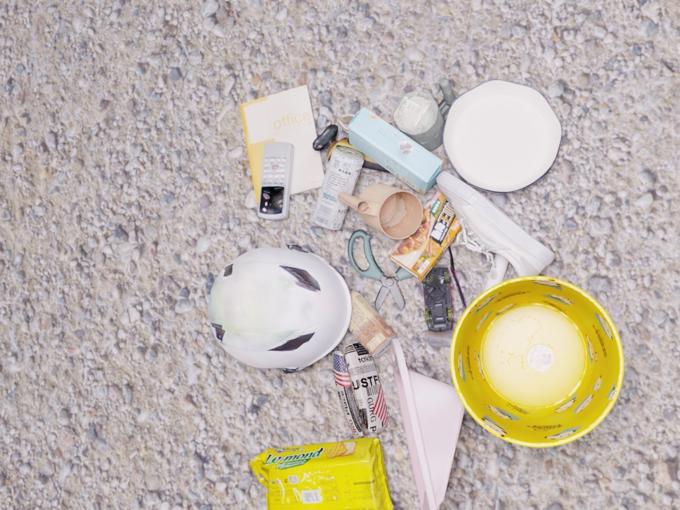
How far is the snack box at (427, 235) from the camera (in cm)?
114.7
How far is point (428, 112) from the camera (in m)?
1.11
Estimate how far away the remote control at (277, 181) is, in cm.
123.1
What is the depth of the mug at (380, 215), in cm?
112.7
